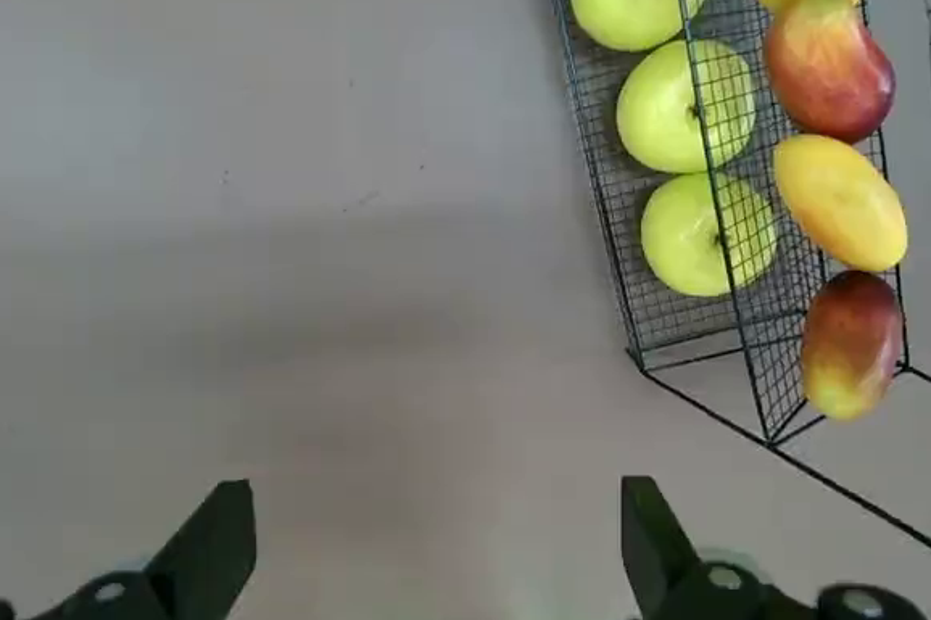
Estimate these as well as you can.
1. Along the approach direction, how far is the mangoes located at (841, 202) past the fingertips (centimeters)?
~24.0 centimeters
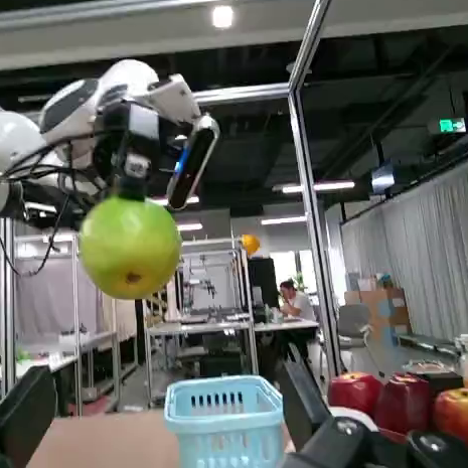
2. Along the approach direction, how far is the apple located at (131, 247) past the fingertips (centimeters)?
~17.5 centimeters
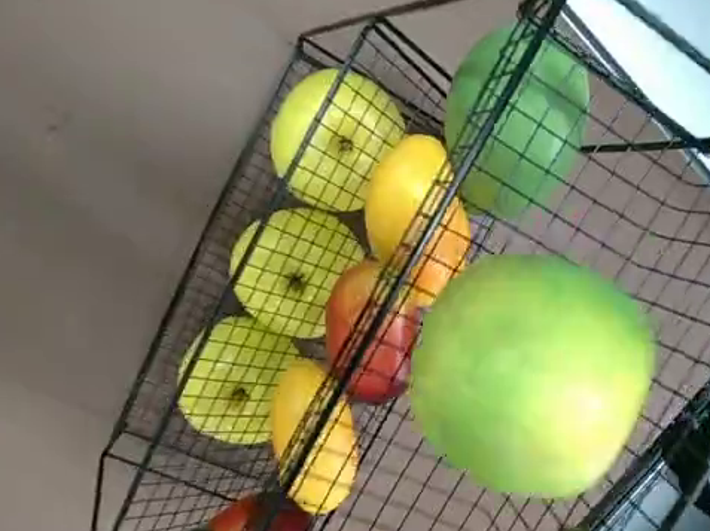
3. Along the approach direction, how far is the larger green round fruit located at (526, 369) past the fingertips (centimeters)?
~4.9 centimeters
